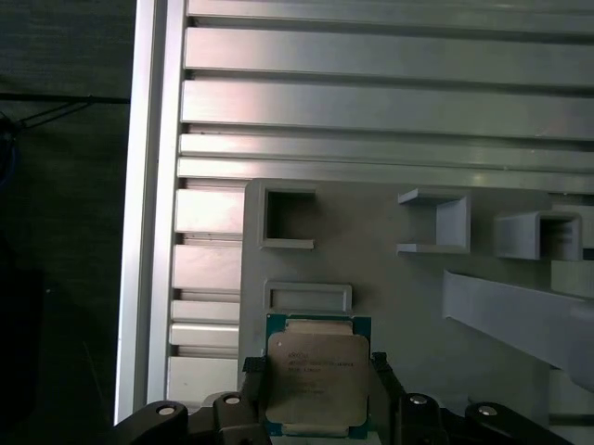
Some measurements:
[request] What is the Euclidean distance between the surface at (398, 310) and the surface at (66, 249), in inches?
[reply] 45.7 in
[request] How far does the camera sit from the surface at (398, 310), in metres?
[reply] 0.255 m
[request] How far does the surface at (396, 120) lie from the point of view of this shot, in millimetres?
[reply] 267 mm
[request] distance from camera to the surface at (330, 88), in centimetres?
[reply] 26.8 cm
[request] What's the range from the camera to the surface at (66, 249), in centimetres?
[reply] 112.0 cm
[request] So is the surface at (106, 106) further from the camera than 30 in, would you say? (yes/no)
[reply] Yes
